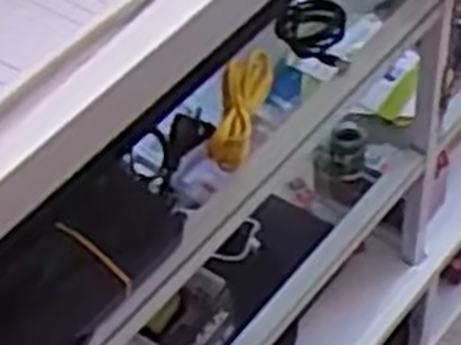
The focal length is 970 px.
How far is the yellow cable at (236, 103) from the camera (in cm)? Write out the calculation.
Endpoints: (258, 49), (219, 167)
Real size: about 10.8 cm
Apparent size = sqrt((258 - 219)^2 + (167 - 49)^2) = 124 px
Depth = focal length * real size / apparent size = 970 * 10.8 / 124 = 84.5 cm
